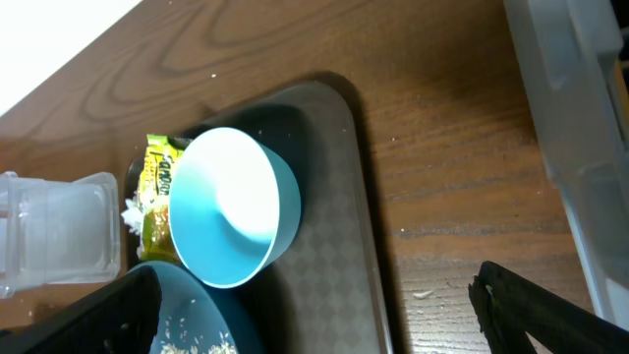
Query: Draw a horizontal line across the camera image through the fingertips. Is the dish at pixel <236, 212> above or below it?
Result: Above.
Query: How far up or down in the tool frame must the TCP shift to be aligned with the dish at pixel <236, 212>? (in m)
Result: 0.080 m down.
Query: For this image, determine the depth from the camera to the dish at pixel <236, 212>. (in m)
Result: 0.290 m.
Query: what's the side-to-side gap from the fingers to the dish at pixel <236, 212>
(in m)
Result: 0.069 m to the left.
